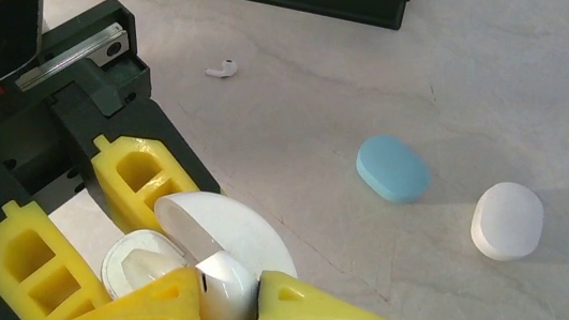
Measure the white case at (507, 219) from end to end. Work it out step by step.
Actual span ≈ 6.0 cm
Edges: (500, 260), (514, 183)
Span in the image = sqrt((514 - 500)^2 + (260 - 183)^2) = 78 px
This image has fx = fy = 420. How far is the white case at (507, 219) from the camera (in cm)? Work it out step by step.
Depth = focal length * actual span / span in the image = 420 * 6.0 / 78 = 32.3 cm
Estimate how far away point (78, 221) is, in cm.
36.9
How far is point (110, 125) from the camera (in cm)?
11.8
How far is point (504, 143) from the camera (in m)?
0.36
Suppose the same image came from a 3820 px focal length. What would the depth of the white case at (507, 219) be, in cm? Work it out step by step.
Depth = focal length * actual span / span in the image = 3820 * 6.0 / 78 = 293.8 cm
